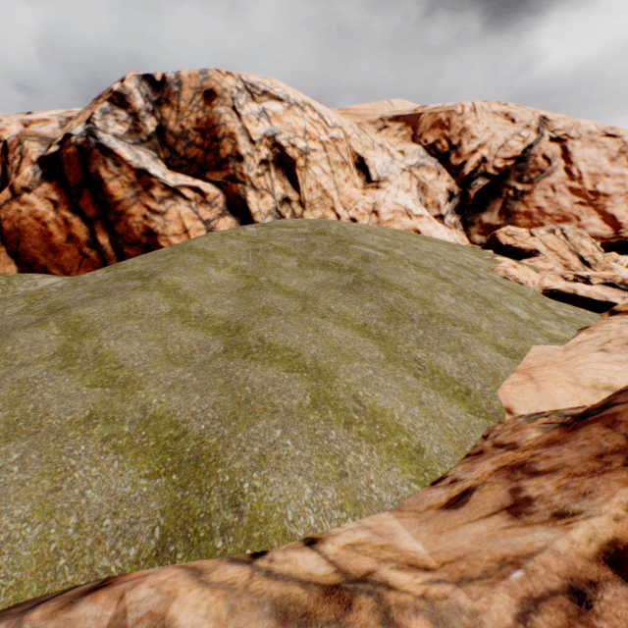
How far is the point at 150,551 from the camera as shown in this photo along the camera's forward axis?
12.9 feet

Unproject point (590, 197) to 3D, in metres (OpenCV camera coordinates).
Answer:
(28.40, -11.95, 32.28)

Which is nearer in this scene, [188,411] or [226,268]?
[188,411]

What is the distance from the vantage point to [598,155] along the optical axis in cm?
3247

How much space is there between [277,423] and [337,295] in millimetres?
6702

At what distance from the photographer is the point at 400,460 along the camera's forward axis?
5.41m

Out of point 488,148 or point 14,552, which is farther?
point 488,148

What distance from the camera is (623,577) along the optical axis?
6.40 feet

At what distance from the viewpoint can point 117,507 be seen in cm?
445

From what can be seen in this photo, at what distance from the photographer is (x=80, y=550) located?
3986 millimetres

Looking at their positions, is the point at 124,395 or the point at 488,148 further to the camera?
the point at 488,148

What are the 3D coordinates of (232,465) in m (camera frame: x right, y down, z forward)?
(-1.25, 2.32, 4.80)

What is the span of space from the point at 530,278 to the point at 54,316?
21.2 metres

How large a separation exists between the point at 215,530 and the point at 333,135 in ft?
90.1

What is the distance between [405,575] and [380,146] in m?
34.8

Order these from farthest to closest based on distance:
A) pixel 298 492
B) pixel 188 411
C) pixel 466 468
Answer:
pixel 188 411 → pixel 466 468 → pixel 298 492

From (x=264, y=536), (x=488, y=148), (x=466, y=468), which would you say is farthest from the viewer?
(x=488, y=148)

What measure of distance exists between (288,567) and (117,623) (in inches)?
61.1

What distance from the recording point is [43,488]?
4.61 metres

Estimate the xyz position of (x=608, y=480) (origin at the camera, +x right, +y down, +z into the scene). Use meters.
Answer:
(2.62, 1.48, 2.79)

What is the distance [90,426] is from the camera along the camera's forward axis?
571cm

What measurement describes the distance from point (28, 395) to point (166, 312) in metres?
4.09

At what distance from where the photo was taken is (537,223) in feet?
109
